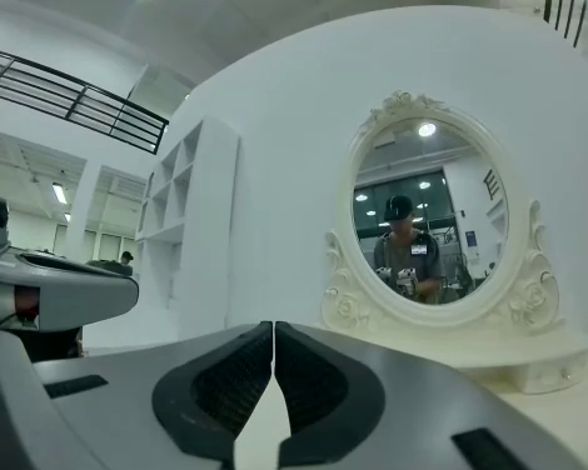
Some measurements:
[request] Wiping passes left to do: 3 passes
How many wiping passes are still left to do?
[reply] There are 3 passes left to do.
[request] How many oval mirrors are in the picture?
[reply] There is one oval mirror.
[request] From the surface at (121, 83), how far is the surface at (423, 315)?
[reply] 4.95 meters
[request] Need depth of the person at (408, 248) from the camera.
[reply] 0.50 meters
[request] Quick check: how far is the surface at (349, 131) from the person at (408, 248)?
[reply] 0.46 meters
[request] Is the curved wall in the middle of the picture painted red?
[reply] No, it's white.
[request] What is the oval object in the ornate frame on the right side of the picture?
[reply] It is a mirror.
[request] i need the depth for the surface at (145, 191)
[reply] 1.34 meters
